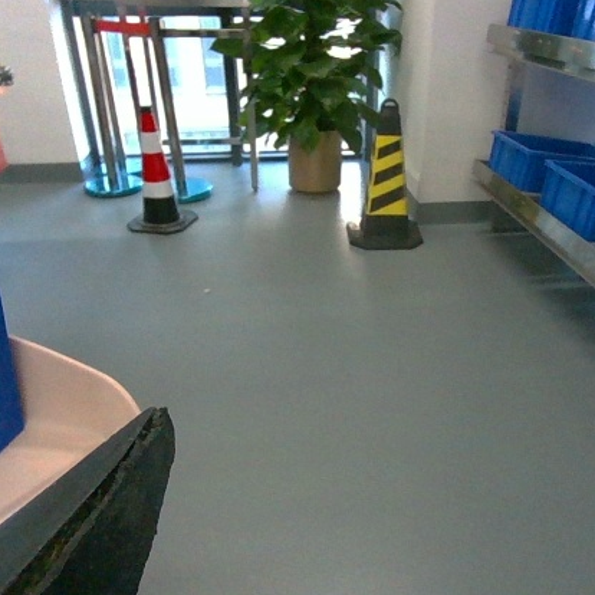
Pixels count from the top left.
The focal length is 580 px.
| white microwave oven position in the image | Not visible. |
